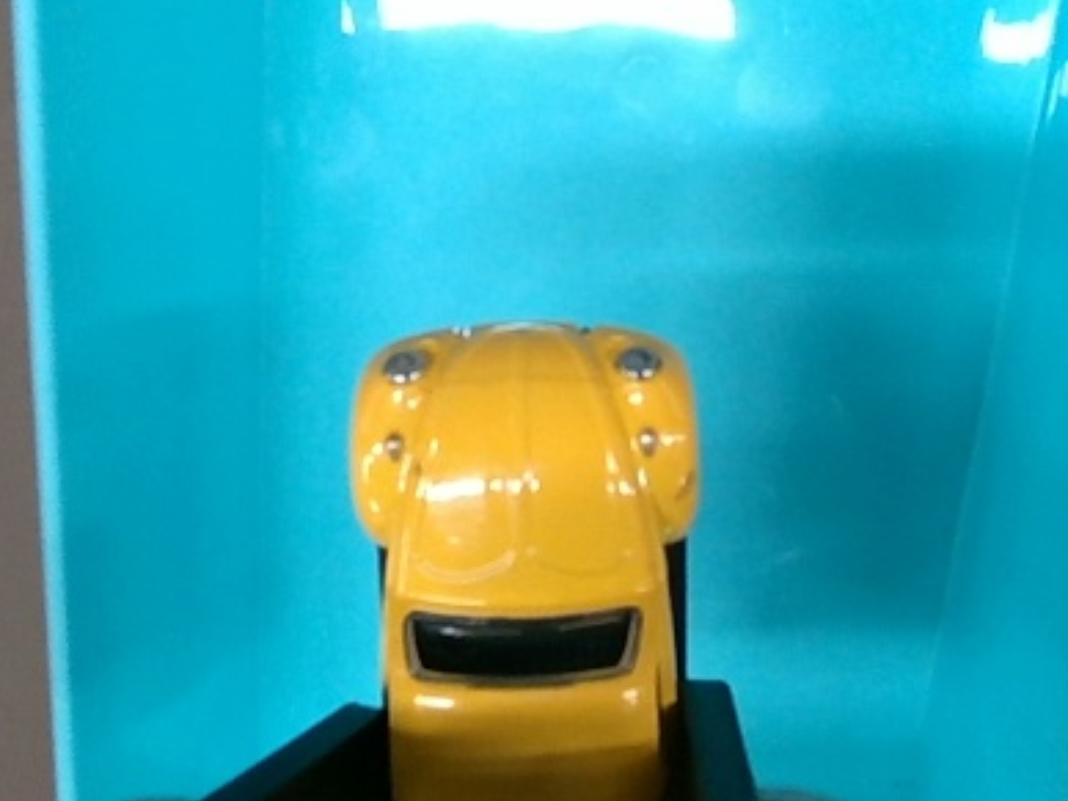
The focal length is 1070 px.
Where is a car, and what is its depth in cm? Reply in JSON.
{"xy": [527, 485], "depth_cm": 13.8}
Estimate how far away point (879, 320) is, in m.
0.31
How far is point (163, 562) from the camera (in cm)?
28.7
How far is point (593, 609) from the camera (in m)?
0.14
